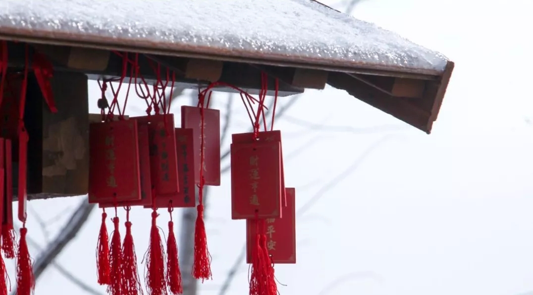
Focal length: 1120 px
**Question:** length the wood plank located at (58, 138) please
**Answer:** 0.16 m.

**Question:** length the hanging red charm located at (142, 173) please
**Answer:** 0.11 m.

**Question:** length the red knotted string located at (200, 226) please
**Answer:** 0.26 m.

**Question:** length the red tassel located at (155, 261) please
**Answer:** 0.12 m.

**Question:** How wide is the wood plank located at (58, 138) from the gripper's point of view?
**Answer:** 0.08 m.

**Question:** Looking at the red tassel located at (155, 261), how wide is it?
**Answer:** 0.02 m.

